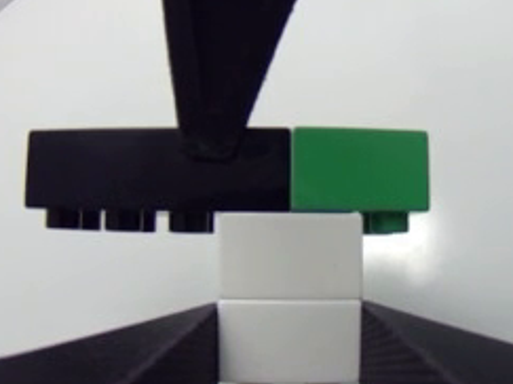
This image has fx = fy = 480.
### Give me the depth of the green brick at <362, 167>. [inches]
roughly 4.3 in

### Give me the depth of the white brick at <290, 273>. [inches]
roughly 4.1 in

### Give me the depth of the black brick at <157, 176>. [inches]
roughly 4.2 in

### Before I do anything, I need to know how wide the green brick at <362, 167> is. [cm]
roughly 1.9 cm

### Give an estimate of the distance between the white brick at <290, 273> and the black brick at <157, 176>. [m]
roughly 0.037 m

